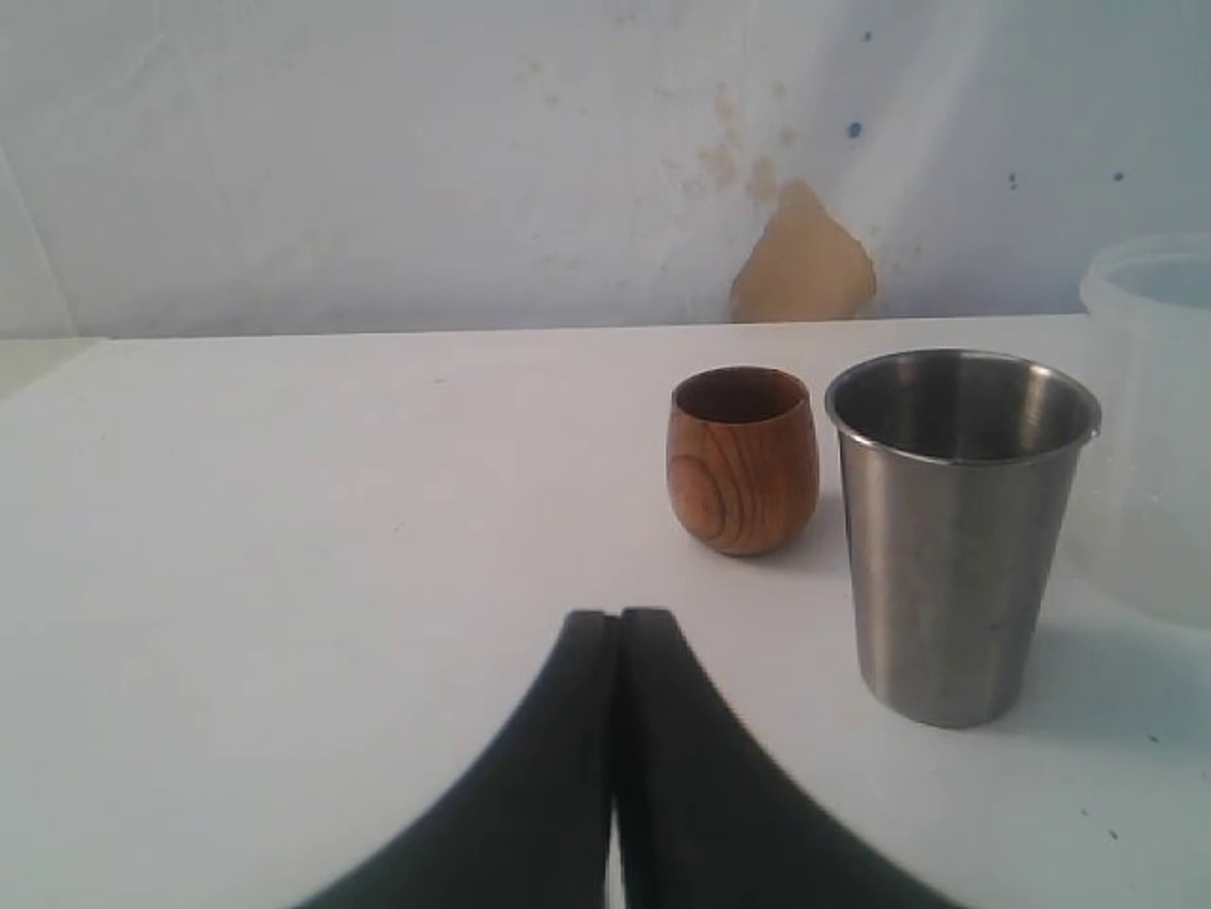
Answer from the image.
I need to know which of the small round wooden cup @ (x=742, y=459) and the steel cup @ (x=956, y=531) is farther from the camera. It would be the small round wooden cup.
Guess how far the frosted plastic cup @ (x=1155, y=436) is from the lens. Looks like 36.5cm.
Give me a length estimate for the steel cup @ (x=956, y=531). Somewhere around 13.8cm.
